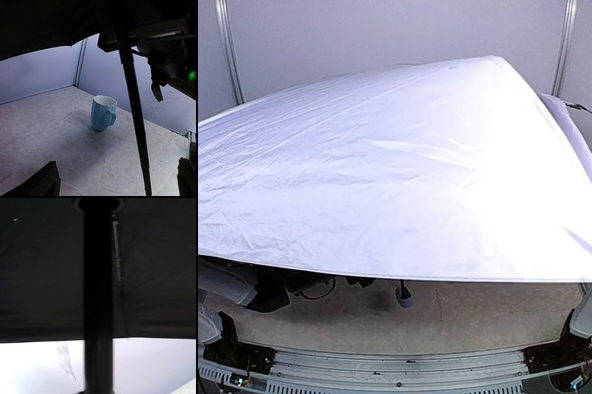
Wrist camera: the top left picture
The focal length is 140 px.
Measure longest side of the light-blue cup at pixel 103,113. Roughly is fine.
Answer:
5 inches.
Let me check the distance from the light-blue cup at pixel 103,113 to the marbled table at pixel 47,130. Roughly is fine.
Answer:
8 inches.
